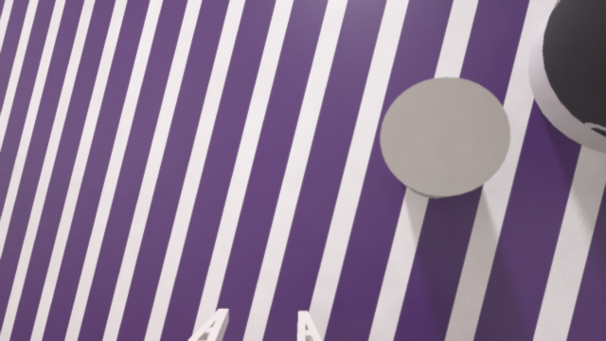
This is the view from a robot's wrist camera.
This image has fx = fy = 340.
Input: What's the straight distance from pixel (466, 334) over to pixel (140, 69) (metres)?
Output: 0.189 m
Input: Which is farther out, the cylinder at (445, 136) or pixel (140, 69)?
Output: pixel (140, 69)
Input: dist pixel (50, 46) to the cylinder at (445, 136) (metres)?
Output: 0.233 m
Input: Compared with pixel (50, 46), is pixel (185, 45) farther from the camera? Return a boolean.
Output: false
